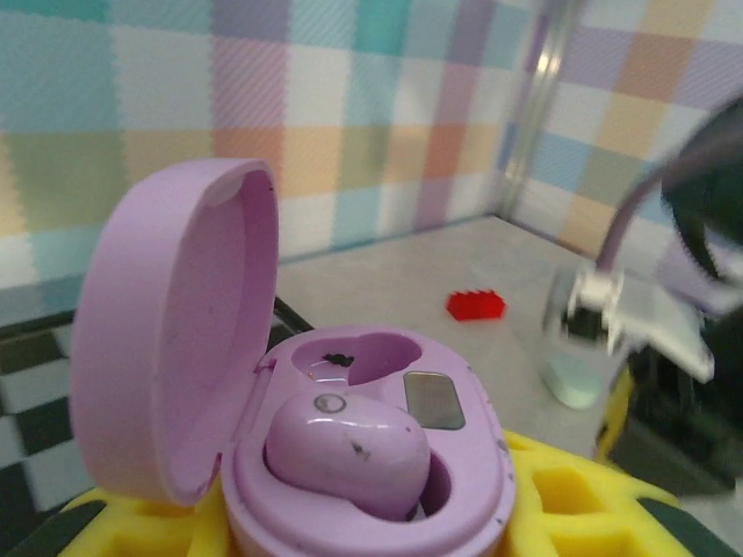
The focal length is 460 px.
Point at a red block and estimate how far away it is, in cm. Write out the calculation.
Position in the image: (483, 304)
Edge pixels: (446, 306), (505, 304)
Apparent size = √((505 - 446)² + (306 - 304)²) = 59 px
Real size ≈ 7.1 cm
Depth = focal length · real size / apparent size = 460 · 7.1 / 59 = 55.4 cm
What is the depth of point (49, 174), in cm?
39.6
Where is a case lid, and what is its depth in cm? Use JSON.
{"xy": [156, 374], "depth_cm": 4.6}
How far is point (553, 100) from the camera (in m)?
0.819
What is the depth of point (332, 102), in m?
0.558
